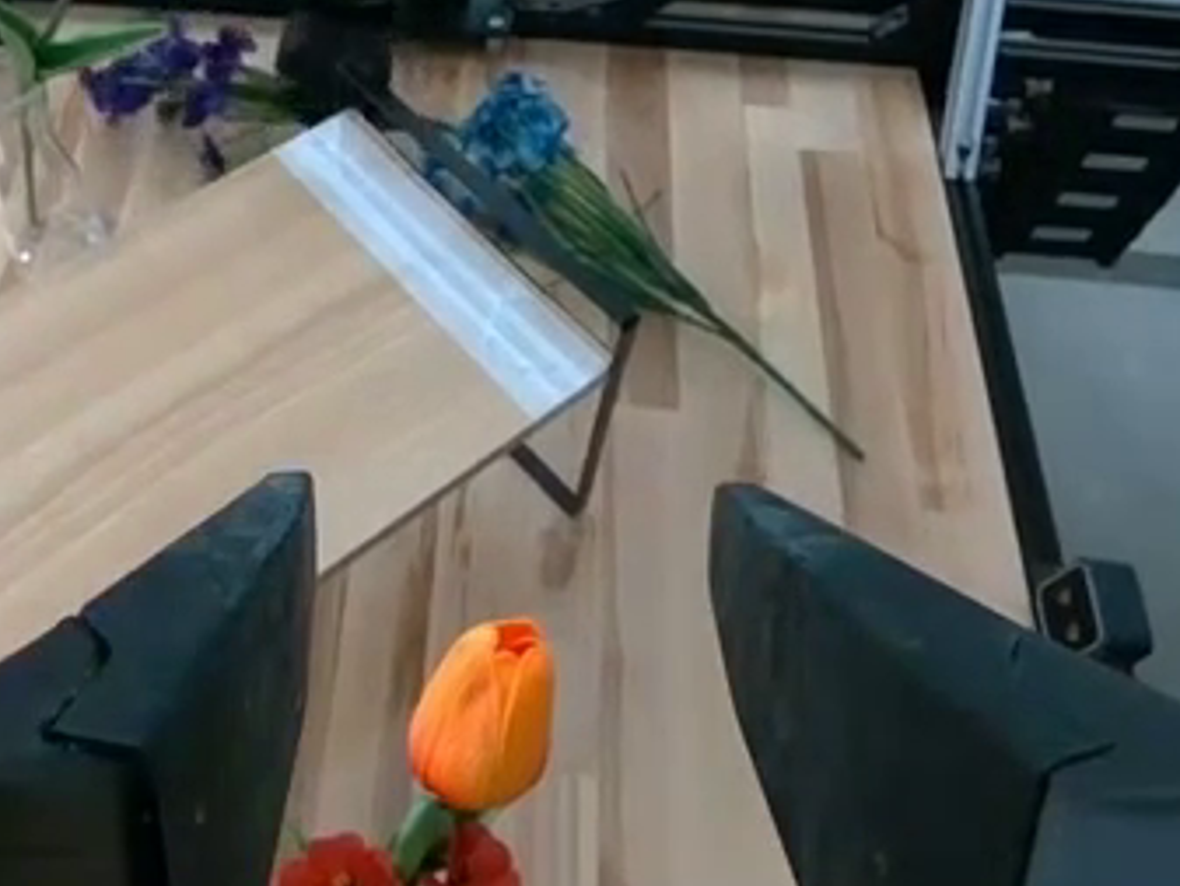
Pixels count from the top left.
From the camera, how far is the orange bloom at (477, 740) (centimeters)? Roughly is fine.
The orange bloom at (477, 740) sits about 29 centimeters away.
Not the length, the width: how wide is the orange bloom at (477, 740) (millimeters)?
The orange bloom at (477, 740): about 36 millimeters.
